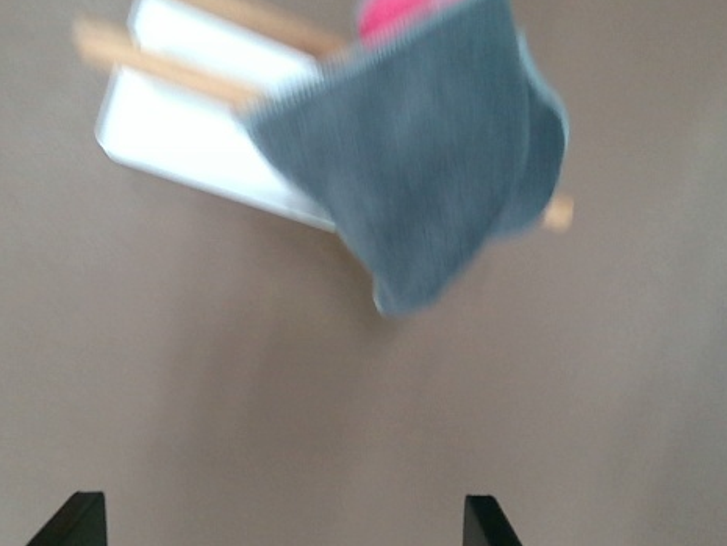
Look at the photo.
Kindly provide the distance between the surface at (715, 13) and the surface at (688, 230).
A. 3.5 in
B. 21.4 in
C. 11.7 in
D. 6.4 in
D. 6.4 in
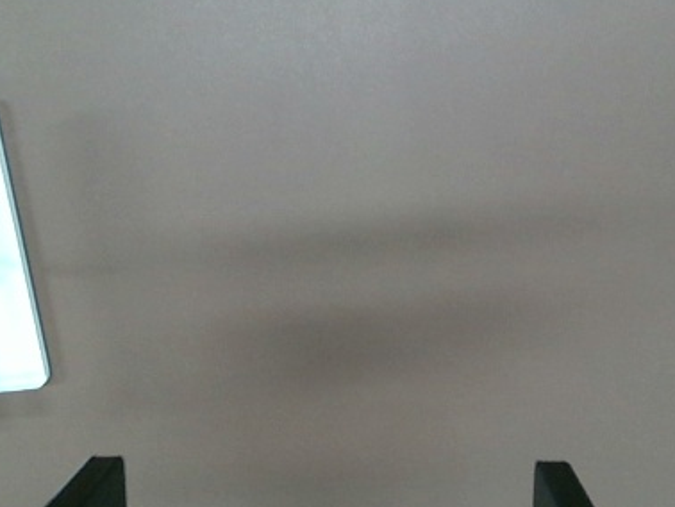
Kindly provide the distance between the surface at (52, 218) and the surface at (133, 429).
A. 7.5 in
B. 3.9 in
A. 7.5 in
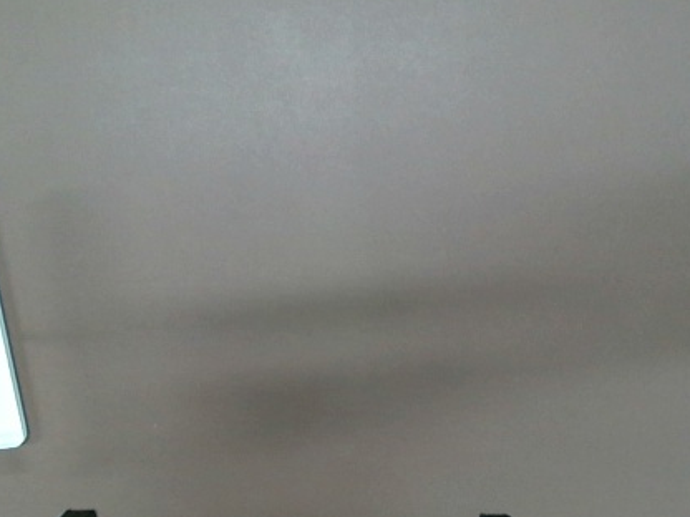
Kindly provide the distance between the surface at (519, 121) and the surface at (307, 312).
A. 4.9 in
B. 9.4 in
B. 9.4 in
